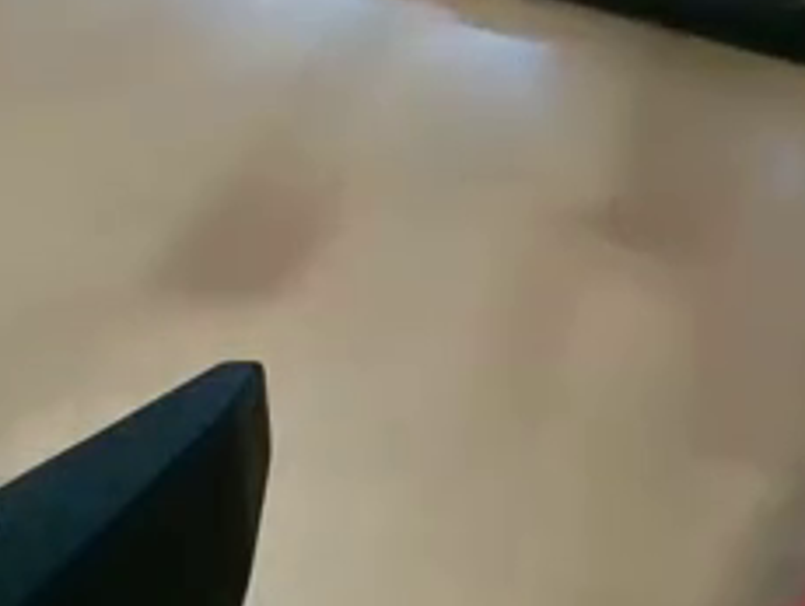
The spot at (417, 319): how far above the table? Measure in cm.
0.0 centimeters
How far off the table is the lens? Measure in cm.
25.6 centimeters
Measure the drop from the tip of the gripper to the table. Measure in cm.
17.9 centimeters
